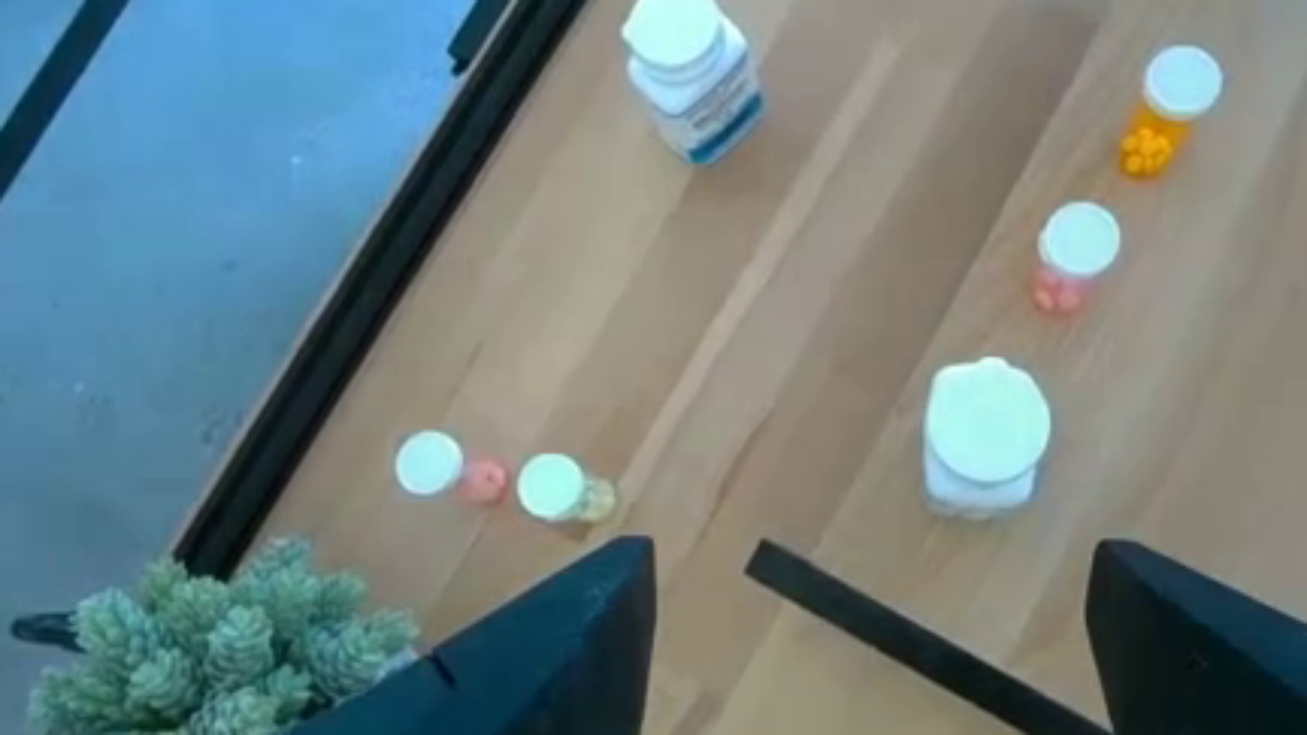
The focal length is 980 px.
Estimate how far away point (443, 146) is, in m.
0.49
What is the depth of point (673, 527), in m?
0.46
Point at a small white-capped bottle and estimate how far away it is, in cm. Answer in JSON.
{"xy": [691, 65], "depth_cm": 40.8}
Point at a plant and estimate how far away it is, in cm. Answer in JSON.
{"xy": [219, 657], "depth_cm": 33.5}
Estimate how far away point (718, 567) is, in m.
0.45
